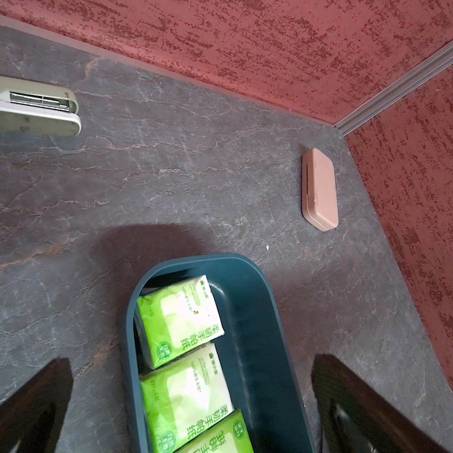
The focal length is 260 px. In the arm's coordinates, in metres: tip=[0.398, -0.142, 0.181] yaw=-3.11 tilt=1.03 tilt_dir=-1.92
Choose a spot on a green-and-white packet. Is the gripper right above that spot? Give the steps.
Green-and-white packet: at (186, 397)
Spot straight below the gripper: (93, 361)
Gap right in the image ≈ 0.061 m
Gap up in the image ≈ -0.023 m
Image right, in the arm's axes = (cos(yaw), sin(yaw)) = (cos(-3.11), sin(-3.11)) = (-1.000, -0.032)
Image up, in the arm's axes = (-sin(yaw), cos(yaw)) = (0.032, -1.000)
Move = gap right · image right + gap up · image up = 0.061 · (-1.000, -0.032) + (-0.023) · (0.032, -1.000) = (-0.062, 0.021) m
Goal = tip + move = (0.398, -0.142) + (-0.062, 0.021) = (0.336, -0.121) m
Length of the move = √((-0.062)² + 0.021²) = 0.065 m
Lined up (within 0.02 m)? 0.065 ≥ 0.02, so no
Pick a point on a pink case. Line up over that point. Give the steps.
Pink case: at (320, 211)
Spot straight below the gripper: (93, 361)
Gap right in the image ≈ 0.353 m
Gap up in the image ≈ 0.225 m
Image right, in the arm's axes = (cos(yaw), sin(yaw)) = (cos(-3.11), sin(-3.11)) = (-1.000, -0.032)
Image up, in the arm's axes = (-sin(yaw), cos(yaw)) = (0.032, -1.000)
Move = gap right · image right + gap up · image up = 0.353 · (-1.000, -0.032) + 0.225 · (0.032, -1.000) = (-0.346, -0.236) m
Goal = tip + move = (0.398, -0.142) + (-0.346, -0.236) = (0.052, -0.378) m
Length of the move = √((-0.346)² + (-0.236)²) = 0.419 m
Lined up before moving (within 0.02 m)? 0.419 ≥ 0.02, so no
